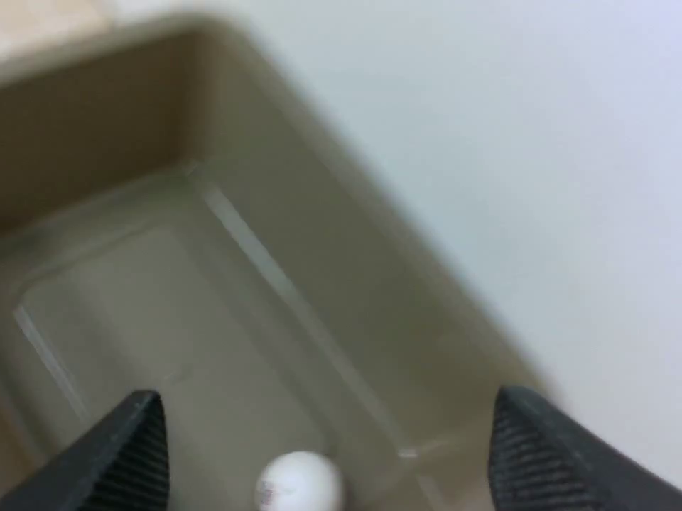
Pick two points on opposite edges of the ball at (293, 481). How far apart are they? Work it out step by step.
Physical size ≈ 4.0 cm
Edges: (258, 481), (342, 481)
Size in pixels = 342 - 258 = 84 px
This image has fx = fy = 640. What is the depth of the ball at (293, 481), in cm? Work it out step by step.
Depth = focal length · physical size / size in pixels = 640 · 4.0 / 84 = 30.5 cm
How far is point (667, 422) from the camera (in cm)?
27.2
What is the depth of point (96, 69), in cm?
32.9
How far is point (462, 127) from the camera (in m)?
0.283
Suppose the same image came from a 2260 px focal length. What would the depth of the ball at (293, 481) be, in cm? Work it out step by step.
Depth = focal length · physical size / size in pixels = 2260 · 4.0 / 84 = 107.6 cm
